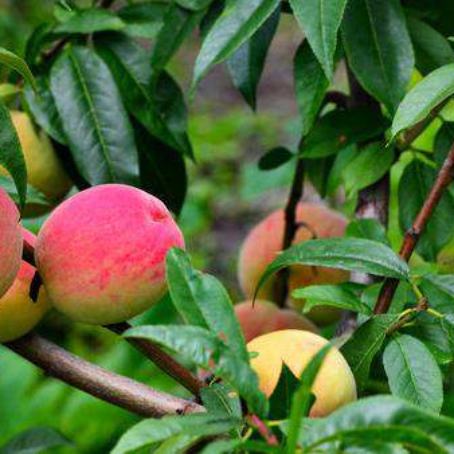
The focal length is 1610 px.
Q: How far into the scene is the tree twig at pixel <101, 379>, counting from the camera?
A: Approx. 0.820m
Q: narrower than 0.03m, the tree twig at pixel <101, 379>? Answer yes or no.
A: Yes
